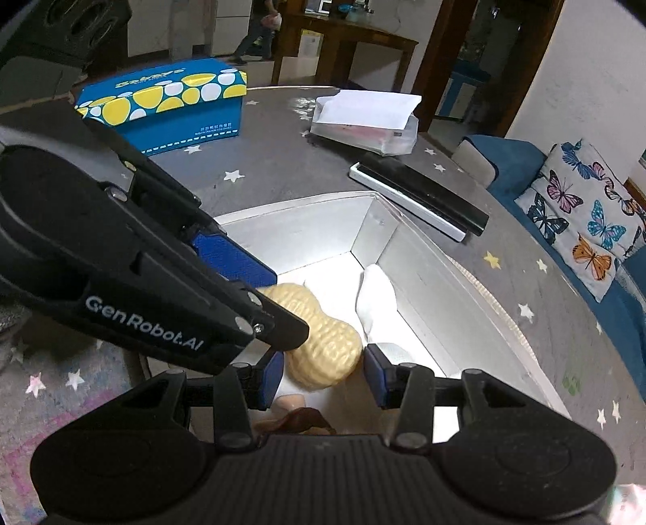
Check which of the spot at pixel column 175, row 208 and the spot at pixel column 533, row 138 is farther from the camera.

the spot at pixel column 533, row 138

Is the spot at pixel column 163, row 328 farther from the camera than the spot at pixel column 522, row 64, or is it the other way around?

the spot at pixel column 522, row 64

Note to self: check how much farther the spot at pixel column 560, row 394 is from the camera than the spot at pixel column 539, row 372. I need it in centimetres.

6.7 centimetres

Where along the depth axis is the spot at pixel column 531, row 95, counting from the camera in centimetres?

122.6 centimetres

